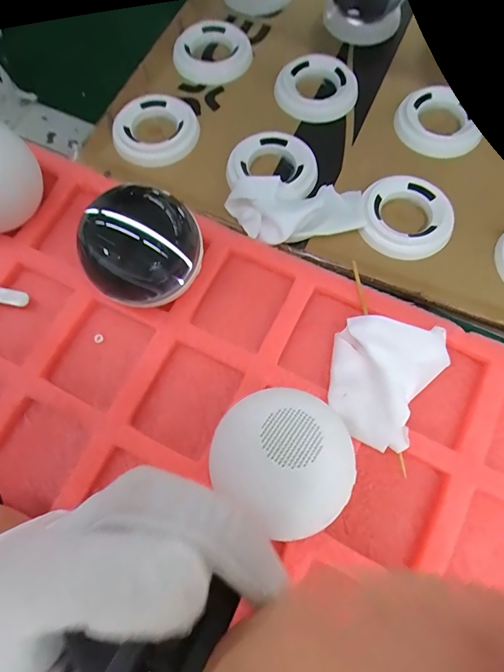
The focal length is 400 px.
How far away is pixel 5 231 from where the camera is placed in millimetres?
317

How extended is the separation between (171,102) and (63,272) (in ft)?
0.57

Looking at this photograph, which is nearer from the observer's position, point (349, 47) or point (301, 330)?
point (301, 330)

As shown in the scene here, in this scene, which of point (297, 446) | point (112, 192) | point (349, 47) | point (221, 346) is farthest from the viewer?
point (349, 47)

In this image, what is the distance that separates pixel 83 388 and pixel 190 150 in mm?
220

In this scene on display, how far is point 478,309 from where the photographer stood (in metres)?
0.29

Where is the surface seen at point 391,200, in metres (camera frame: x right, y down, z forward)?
(0.108, -0.105, 0.313)

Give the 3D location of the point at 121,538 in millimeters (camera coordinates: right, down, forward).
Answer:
(-31, 48, 95)

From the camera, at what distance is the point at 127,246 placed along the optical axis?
0.25 meters

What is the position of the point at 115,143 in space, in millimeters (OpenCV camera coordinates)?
(-113, -158, 333)

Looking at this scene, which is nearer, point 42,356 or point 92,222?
point 92,222

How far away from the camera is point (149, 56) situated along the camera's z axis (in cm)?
38.6

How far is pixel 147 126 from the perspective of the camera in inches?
13.64

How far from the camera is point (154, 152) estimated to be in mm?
341

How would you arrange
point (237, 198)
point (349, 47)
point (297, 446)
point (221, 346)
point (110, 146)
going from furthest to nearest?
1. point (349, 47)
2. point (110, 146)
3. point (237, 198)
4. point (221, 346)
5. point (297, 446)

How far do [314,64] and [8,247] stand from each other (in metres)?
0.31

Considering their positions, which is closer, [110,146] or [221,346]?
[221,346]

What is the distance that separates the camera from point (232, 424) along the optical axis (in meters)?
0.21

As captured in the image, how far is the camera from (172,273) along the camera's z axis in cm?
26.2

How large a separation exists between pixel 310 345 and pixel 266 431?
10.4 cm

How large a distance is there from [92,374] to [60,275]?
0.276 ft

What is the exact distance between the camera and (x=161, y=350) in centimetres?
27.6
